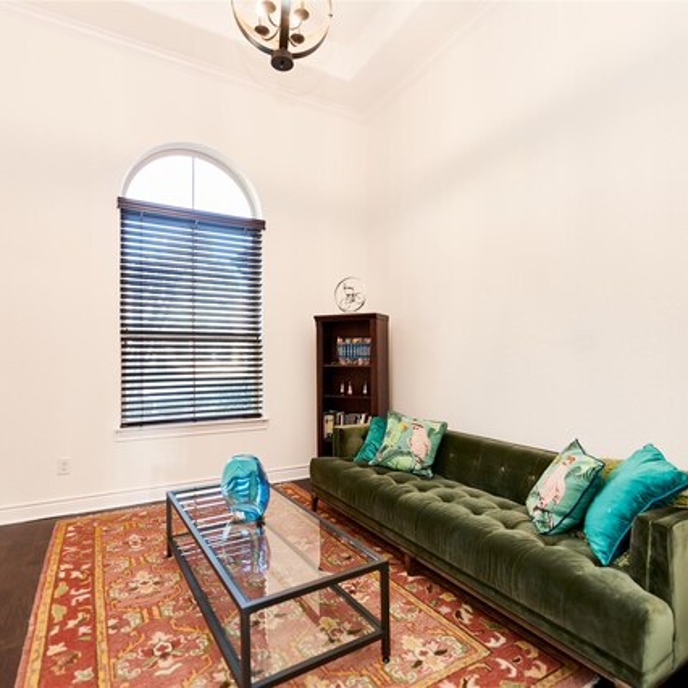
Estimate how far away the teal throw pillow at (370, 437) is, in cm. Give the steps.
Edge pixels: (382, 416), (362, 463)
True span: about 38.5 cm
Span in pixels = sqrt((382 - 362)^2 + (463 - 416)^2) = 51 px
Focal length: about 440 px
Depth = focal length * true span / span in pixels = 440 * 38.5 / 51 = 332.2 cm
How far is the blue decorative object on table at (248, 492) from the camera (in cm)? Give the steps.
Edge pixels: (244, 454), (244, 522)
True span: about 36.1 cm
Span in pixels = 522 - 454 = 68 px
Depth = focal length * true span / span in pixels = 440 * 36.1 / 68 = 233.6 cm
